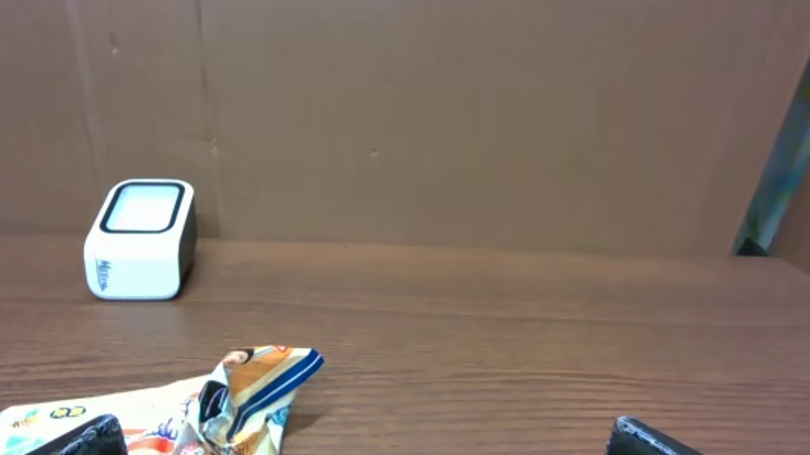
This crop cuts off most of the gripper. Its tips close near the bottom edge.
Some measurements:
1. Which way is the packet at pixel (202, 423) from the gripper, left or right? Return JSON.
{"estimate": "left"}
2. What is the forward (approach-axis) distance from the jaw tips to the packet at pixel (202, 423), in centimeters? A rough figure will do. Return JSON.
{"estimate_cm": 14}
